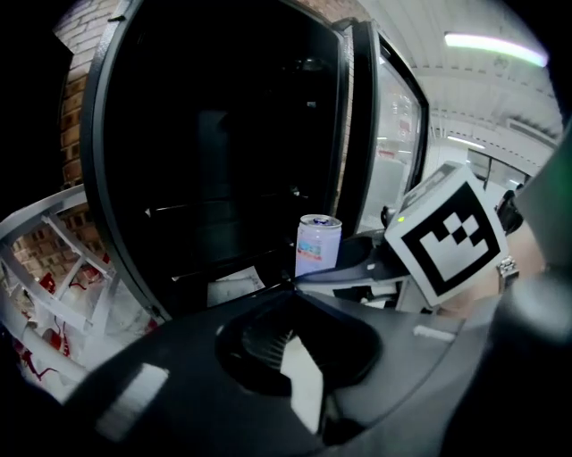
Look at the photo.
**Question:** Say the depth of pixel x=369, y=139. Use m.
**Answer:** 0.168 meters

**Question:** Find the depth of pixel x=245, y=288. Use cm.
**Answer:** 51.8 centimeters

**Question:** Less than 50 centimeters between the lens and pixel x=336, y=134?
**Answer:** Yes

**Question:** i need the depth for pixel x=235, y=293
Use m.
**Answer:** 0.491 meters

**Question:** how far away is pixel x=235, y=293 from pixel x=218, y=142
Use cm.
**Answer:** 54.7 centimeters

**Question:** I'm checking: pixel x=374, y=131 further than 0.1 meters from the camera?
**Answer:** Yes

